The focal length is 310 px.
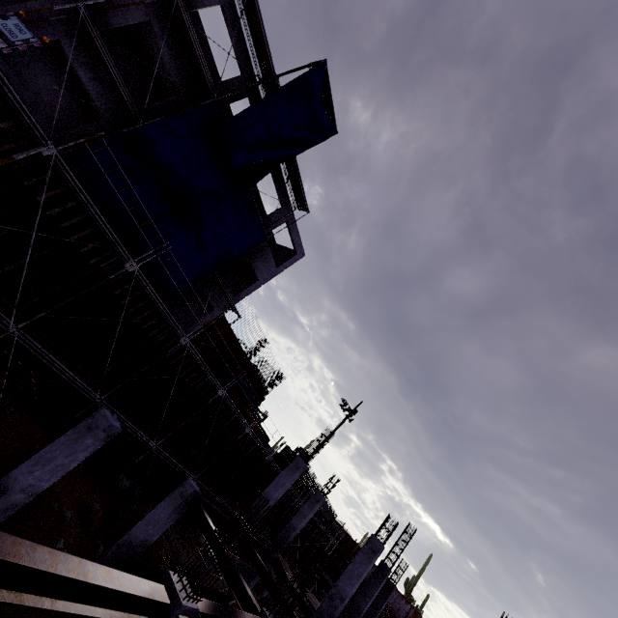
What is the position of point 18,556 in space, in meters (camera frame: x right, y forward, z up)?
(-2.97, 3.16, -2.53)

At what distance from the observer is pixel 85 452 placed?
8.13 metres

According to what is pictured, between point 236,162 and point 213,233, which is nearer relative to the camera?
point 236,162

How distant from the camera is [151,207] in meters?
15.3

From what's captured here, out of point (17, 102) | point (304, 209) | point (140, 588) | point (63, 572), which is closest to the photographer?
point (63, 572)

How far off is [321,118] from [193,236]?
11.0m

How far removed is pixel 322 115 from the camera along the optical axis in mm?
19484

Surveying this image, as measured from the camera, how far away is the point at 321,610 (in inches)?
467

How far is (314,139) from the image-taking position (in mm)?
19906

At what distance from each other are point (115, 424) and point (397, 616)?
1662 inches

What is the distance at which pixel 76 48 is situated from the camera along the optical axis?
12891 mm

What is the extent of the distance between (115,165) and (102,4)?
6.42 meters

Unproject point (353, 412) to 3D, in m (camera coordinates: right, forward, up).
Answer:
(4.88, 33.56, -11.27)

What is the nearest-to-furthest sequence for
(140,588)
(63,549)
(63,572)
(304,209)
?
(63,572) → (140,588) → (63,549) → (304,209)

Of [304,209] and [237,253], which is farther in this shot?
[304,209]

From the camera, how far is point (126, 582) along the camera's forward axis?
14.3 feet

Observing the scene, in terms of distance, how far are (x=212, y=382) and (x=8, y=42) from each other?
16496 millimetres

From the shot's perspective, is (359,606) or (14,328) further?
(359,606)

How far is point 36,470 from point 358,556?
1198cm

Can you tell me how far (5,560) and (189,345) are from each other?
42.0ft

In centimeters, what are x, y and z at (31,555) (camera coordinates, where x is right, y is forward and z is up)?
(-297, 330, -264)

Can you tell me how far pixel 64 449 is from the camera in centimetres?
782

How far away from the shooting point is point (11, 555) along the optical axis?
10.1ft
